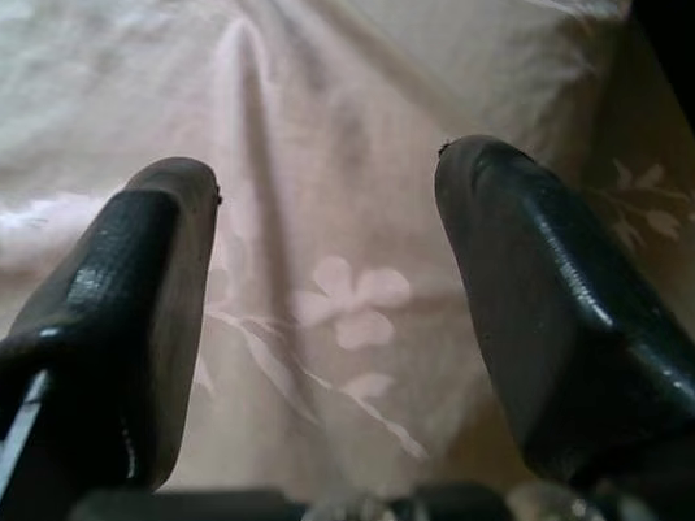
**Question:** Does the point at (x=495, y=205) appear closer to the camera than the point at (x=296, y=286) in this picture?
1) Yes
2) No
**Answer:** 1

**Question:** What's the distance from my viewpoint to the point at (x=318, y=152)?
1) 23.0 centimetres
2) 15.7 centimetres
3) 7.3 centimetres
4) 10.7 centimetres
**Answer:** 1

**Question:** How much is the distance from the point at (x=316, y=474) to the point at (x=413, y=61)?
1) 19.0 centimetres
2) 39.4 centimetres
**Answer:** 1

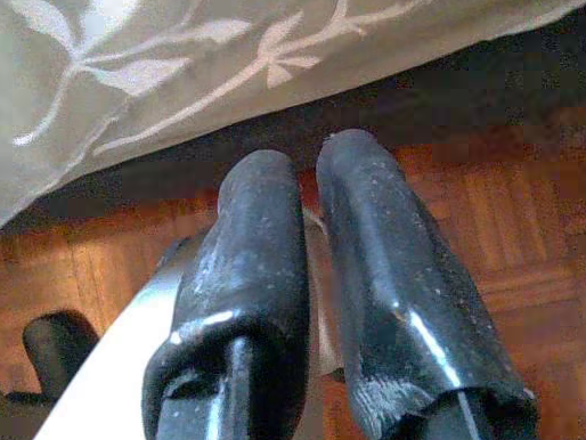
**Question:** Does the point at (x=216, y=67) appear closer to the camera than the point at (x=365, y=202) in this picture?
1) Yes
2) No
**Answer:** 2

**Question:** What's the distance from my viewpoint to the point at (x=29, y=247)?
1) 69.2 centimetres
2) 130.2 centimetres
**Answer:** 1

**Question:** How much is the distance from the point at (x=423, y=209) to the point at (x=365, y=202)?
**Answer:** 0.9 centimetres

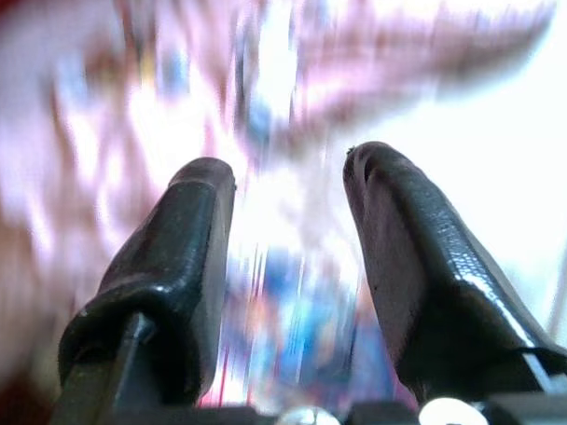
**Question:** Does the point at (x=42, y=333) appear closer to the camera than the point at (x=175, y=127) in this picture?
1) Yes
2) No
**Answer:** 1

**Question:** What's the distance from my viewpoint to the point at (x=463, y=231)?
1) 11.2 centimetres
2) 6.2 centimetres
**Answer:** 2

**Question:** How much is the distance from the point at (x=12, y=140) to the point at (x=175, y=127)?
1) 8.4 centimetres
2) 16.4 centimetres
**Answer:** 2

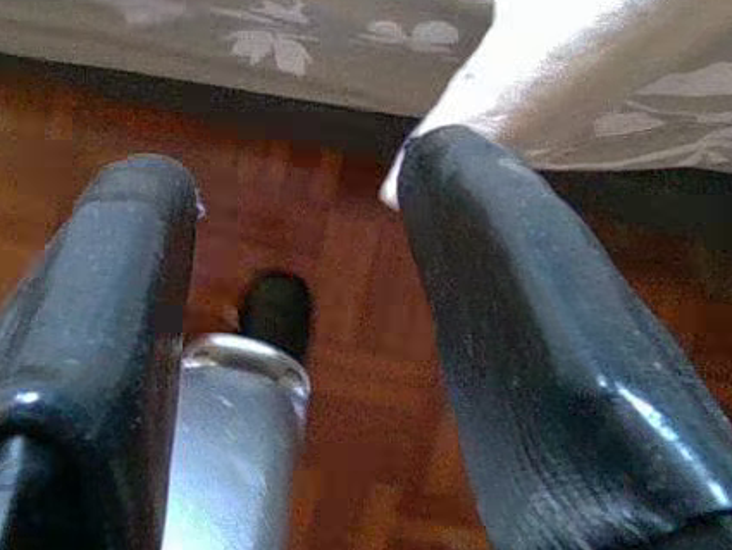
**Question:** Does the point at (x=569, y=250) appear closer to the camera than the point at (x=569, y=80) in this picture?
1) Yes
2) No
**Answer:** 1

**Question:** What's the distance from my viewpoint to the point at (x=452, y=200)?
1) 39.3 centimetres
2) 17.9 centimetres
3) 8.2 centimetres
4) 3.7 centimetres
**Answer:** 3

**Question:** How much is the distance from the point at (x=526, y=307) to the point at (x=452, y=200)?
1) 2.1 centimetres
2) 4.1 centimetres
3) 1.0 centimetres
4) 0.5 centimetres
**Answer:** 1

